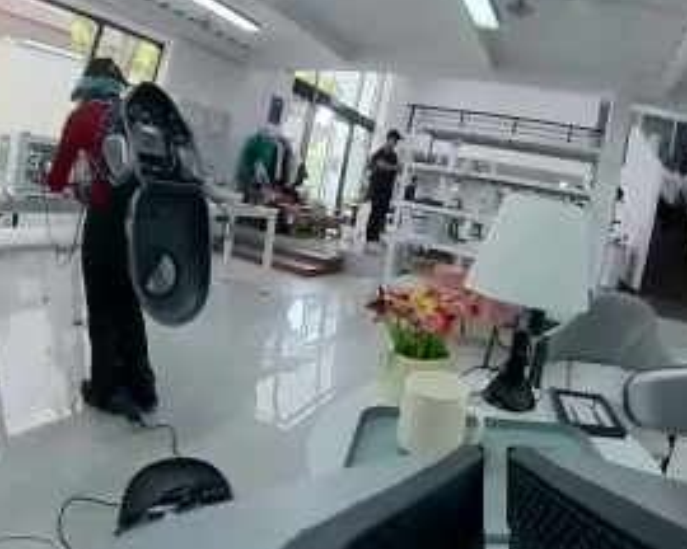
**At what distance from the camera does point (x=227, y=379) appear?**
about 2.13 meters

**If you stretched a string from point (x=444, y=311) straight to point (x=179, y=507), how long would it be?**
about 1.02 meters

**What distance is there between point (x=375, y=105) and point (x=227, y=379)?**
about 5.12 meters

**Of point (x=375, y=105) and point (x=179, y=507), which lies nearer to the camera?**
point (x=179, y=507)

